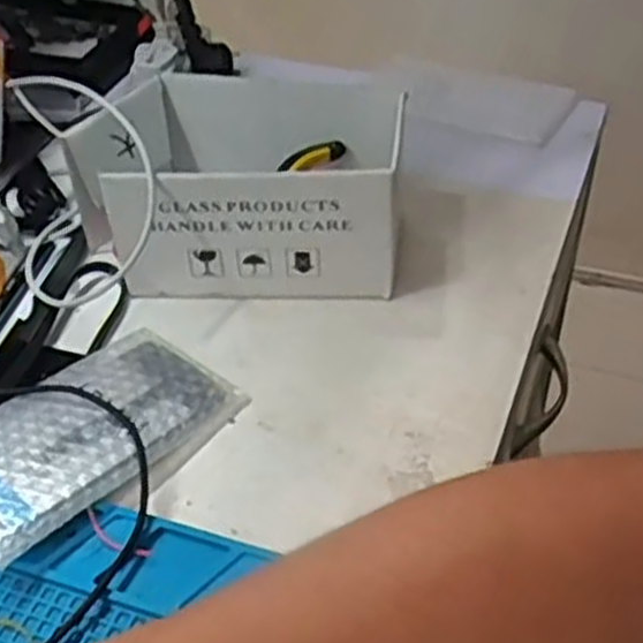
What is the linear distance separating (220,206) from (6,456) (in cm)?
19.3

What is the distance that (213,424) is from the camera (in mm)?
516

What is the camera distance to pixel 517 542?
0.321m

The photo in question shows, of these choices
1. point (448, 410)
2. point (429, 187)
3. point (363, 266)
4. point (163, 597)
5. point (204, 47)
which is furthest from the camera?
point (204, 47)

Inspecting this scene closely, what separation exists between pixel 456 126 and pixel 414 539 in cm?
48.4

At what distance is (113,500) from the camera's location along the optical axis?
0.477 metres

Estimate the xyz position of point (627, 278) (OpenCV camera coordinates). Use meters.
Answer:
(0.549, -0.076, 1.695)

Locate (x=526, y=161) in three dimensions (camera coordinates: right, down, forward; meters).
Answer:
(0.160, -0.125, 0.741)

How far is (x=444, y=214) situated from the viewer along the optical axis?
65.6 cm

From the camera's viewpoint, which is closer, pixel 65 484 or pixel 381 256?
pixel 65 484

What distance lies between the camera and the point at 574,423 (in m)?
1.548

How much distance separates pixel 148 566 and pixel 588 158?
0.480 meters

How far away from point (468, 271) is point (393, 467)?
17.2 cm

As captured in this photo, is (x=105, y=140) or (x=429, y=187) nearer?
(x=105, y=140)

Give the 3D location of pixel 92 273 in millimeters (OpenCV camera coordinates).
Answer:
(-155, -32, 622)

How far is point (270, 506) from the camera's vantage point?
18.76 inches

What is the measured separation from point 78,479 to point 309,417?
0.439 ft

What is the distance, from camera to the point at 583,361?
1.511m

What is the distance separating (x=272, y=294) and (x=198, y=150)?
14.5 cm

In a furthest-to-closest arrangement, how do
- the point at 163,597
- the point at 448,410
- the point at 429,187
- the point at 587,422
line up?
the point at 587,422 > the point at 429,187 > the point at 448,410 > the point at 163,597

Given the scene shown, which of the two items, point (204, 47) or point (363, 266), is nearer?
point (363, 266)

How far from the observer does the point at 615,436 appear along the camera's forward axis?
5.071 ft

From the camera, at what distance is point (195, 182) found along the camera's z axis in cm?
54.5
